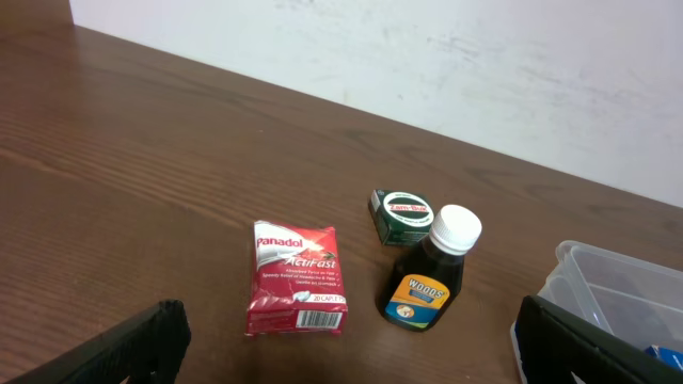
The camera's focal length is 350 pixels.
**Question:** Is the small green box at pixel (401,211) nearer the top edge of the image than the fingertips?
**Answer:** yes

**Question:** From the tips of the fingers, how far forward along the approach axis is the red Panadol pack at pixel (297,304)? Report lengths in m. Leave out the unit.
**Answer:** 0.109

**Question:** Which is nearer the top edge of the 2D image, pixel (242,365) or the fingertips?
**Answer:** the fingertips

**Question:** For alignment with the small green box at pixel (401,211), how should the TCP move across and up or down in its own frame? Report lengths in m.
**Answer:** right by 0.060, then down by 0.104

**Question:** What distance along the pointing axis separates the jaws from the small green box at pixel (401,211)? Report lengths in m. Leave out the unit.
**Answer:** 0.245

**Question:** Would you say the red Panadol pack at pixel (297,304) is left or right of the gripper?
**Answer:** left

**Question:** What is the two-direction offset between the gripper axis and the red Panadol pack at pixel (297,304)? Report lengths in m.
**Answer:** left by 0.032, then down by 0.102

